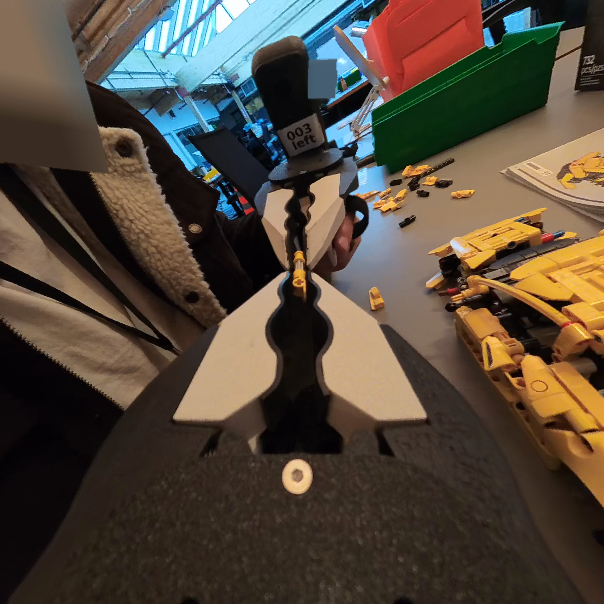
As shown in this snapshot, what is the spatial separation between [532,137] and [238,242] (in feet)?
1.545

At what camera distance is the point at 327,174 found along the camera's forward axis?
0.222m

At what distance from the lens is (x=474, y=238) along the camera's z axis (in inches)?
8.99

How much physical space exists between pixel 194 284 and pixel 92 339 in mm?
97

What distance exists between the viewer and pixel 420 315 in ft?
0.802

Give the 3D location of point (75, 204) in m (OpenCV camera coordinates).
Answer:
(-0.197, -0.085, 0.220)

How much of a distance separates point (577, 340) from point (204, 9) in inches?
280.81

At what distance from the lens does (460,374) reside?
0.188 meters

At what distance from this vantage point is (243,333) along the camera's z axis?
0.091 meters

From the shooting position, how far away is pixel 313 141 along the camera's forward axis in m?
0.246

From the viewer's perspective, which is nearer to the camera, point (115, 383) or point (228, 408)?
point (228, 408)

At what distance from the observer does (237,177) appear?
113.9 centimetres

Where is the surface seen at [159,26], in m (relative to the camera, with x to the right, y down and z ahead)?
(-2.547, -4.906, 4.514)

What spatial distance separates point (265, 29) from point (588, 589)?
7.300 m

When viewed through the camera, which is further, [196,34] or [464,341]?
[196,34]

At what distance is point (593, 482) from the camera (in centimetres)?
9.8
